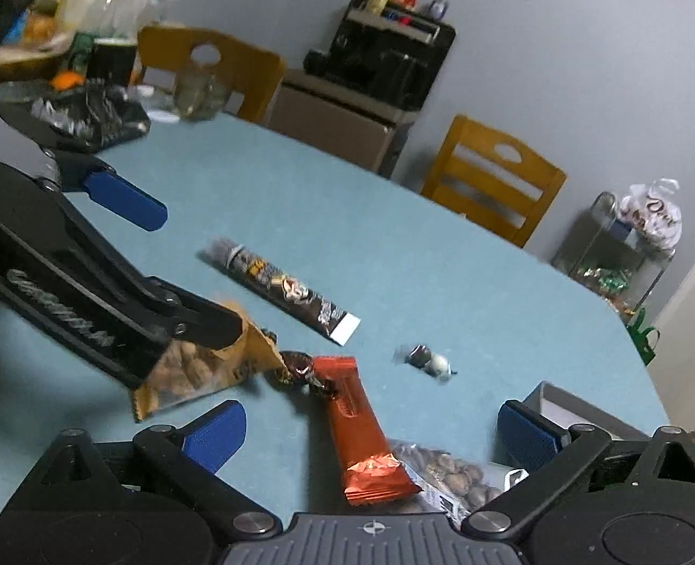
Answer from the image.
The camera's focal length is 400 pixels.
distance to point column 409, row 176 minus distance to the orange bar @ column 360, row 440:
131.9 centimetres
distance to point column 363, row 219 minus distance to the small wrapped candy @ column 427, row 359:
20.0 centimetres
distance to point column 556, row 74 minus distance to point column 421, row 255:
69.6 centimetres
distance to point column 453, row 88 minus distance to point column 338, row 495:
112.3 centimetres
